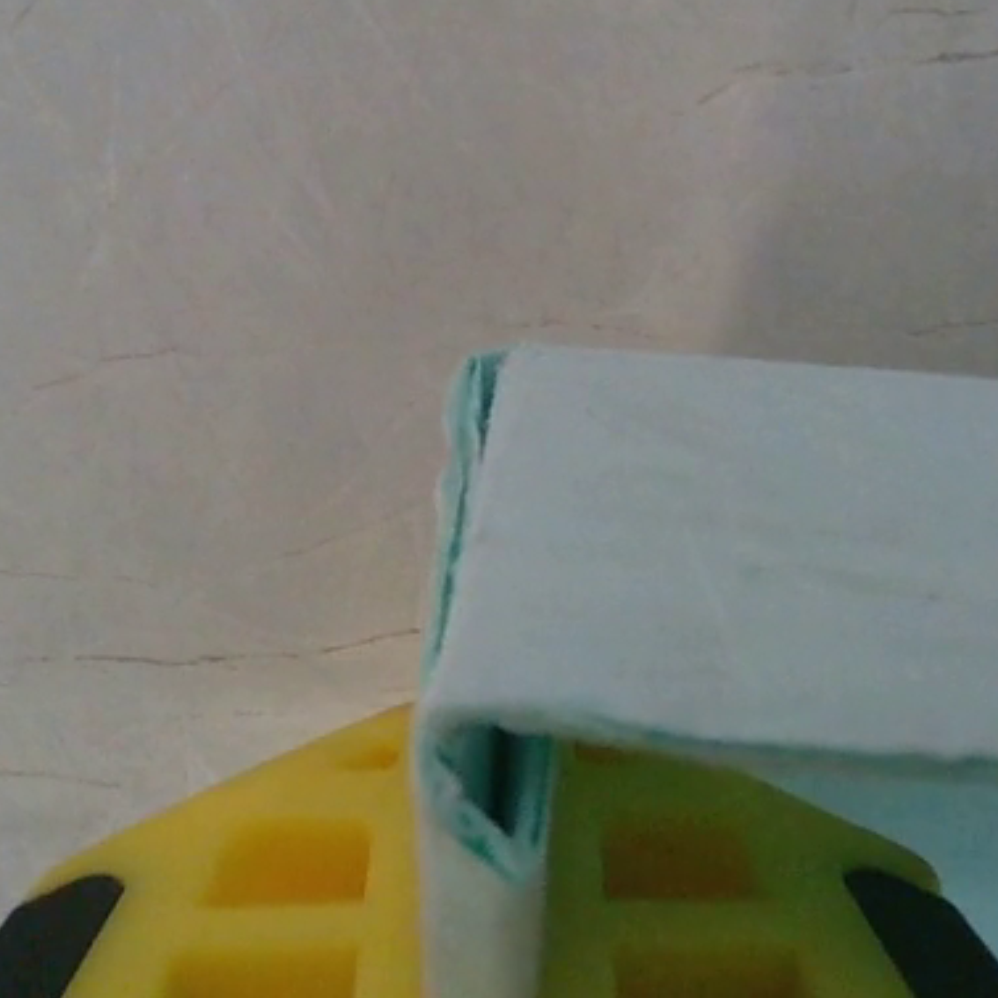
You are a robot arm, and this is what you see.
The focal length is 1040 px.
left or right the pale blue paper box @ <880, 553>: right
